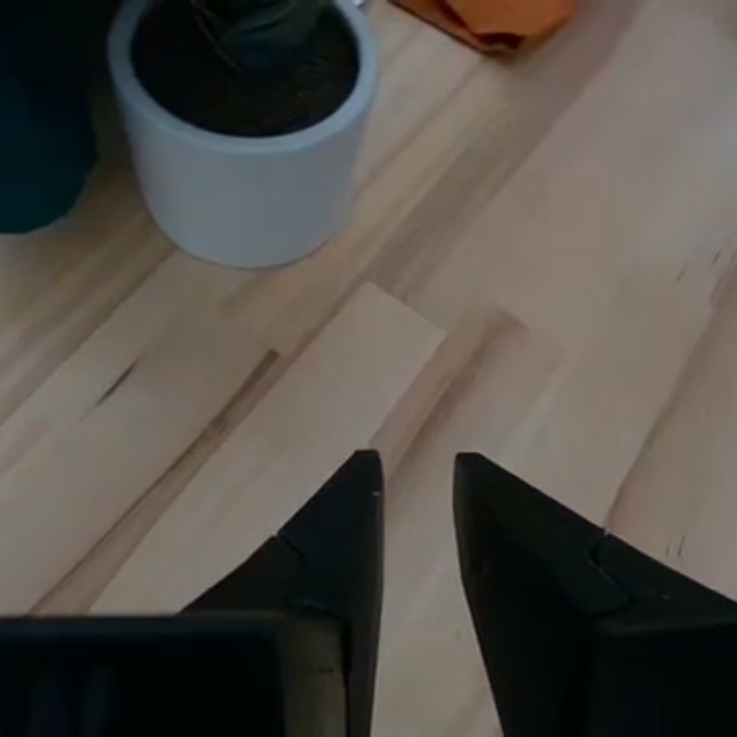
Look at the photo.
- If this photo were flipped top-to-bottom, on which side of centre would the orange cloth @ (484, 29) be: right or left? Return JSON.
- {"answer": "right"}
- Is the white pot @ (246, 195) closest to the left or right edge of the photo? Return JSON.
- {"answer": "left"}
